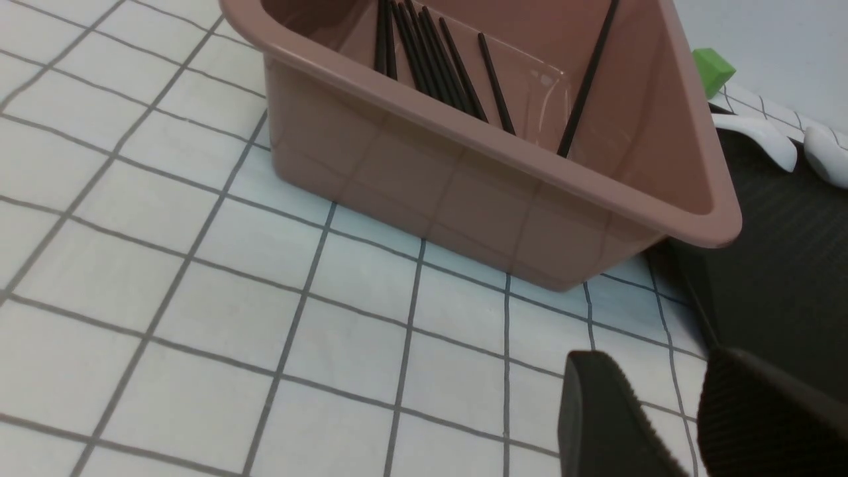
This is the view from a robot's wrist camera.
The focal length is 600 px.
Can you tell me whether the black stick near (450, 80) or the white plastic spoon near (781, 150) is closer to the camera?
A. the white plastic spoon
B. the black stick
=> B
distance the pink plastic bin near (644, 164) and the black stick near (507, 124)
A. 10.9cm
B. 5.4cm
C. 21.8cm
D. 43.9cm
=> A
